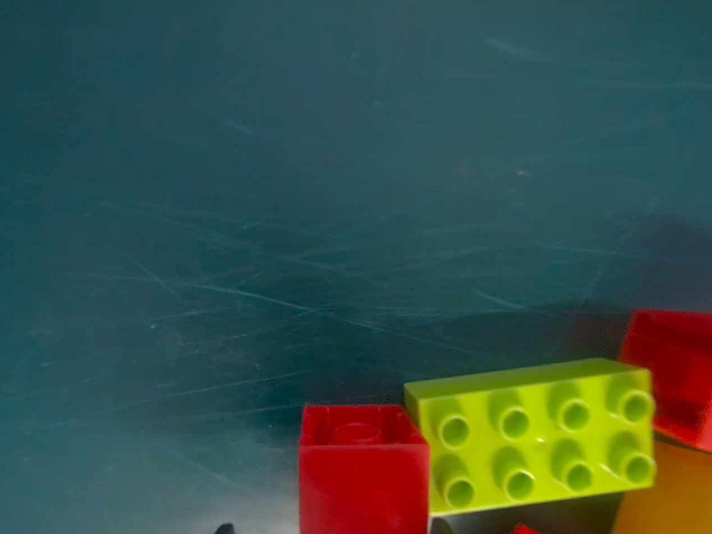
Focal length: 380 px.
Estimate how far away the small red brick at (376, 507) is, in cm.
9.1
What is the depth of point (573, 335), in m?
0.12
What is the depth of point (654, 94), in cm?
11.2
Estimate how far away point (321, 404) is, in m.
0.12
